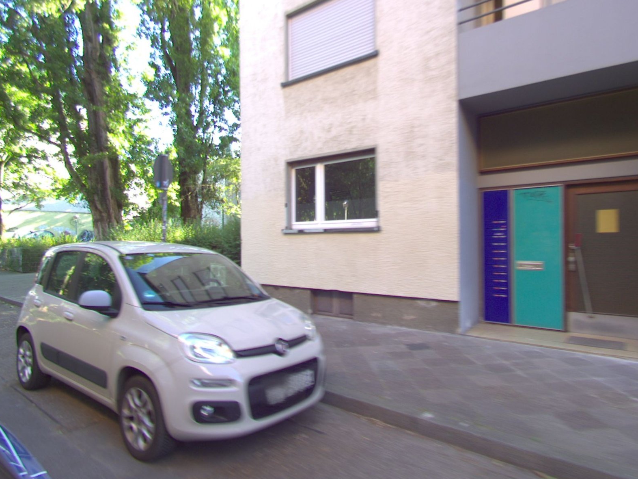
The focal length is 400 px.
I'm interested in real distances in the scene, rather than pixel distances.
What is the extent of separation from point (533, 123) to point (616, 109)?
990mm

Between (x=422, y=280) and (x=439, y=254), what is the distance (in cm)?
47

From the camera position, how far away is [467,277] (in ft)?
18.8

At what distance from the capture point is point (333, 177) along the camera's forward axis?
1048 centimetres

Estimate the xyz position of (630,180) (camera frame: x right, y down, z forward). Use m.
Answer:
(4.02, -0.74, 5.12)

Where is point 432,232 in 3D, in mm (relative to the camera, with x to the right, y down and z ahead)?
(1643, -91, 5853)

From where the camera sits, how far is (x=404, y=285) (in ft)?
20.3

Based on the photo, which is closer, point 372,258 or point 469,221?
point 469,221

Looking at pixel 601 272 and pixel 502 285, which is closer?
pixel 601 272

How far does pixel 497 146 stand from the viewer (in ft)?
20.0

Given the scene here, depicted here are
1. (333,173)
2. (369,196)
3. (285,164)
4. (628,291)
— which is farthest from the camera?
(369,196)

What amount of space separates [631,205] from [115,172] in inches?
638

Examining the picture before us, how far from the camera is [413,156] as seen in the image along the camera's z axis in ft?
19.7

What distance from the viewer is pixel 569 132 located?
18.0 feet

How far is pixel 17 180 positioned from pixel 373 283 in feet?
100

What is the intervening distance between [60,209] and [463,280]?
128 feet

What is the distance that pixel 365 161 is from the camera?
10.6 metres

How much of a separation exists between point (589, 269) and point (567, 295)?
433 millimetres

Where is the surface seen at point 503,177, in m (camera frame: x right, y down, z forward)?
(2.79, -0.91, 6.05)

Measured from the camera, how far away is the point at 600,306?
17.5 ft

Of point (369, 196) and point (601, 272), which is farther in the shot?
point (369, 196)

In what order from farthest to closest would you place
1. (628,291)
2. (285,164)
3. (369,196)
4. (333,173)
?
(369,196), (333,173), (285,164), (628,291)

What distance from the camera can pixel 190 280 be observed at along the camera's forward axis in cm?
475
